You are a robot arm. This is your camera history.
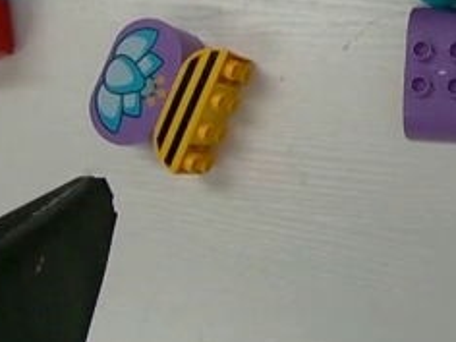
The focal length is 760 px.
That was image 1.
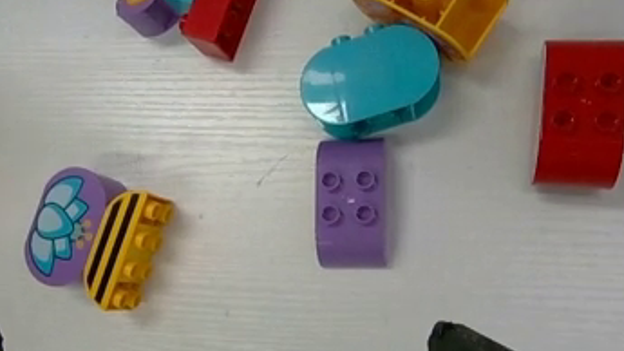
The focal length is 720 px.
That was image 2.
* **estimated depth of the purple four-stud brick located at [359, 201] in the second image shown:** 330 millimeters
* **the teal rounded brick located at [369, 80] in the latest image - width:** 63 millimeters
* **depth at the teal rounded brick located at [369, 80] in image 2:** 320 millimeters
